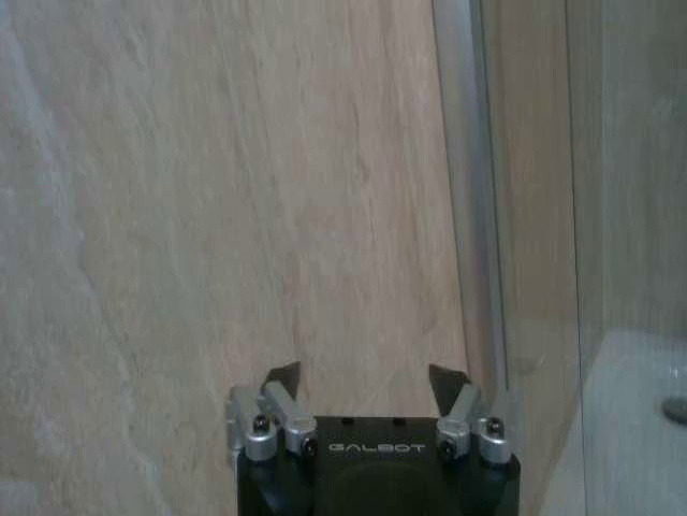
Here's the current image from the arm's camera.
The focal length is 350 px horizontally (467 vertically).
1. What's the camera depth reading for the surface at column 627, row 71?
322 mm
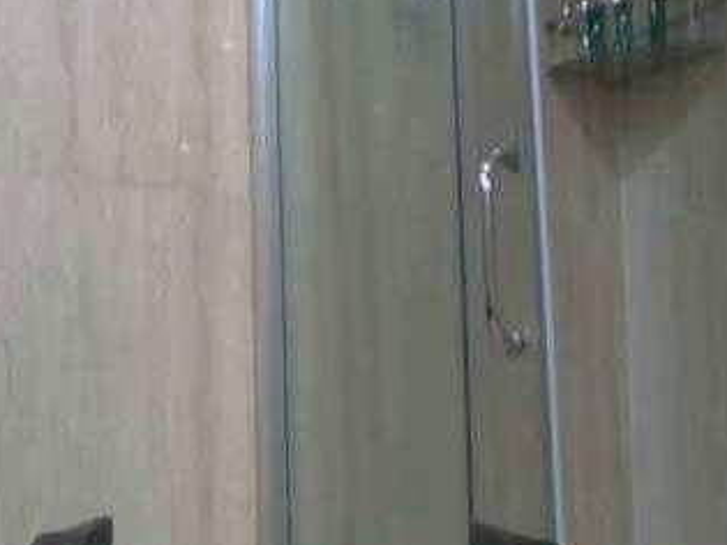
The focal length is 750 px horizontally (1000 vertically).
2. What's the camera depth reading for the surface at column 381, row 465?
890 mm
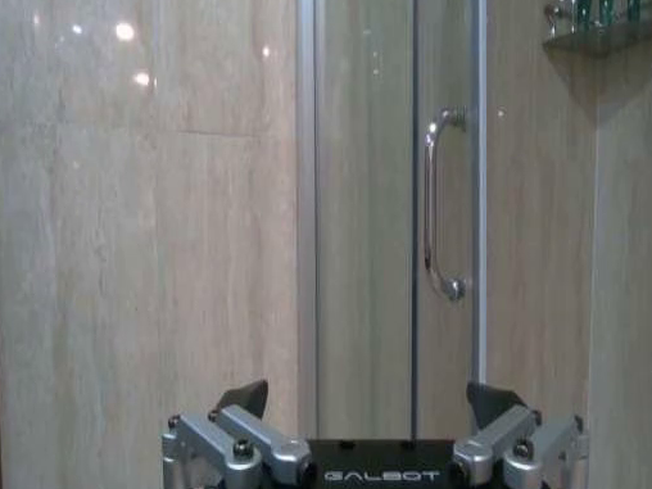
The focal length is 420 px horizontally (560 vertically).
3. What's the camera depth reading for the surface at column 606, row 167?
1079 mm
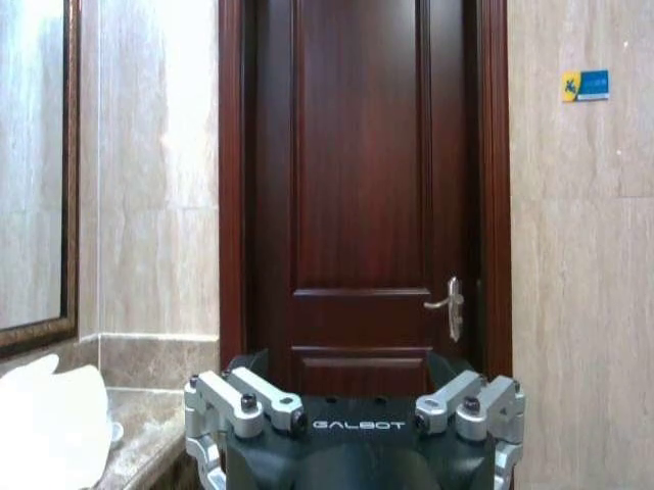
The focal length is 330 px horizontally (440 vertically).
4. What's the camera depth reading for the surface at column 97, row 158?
1017 mm
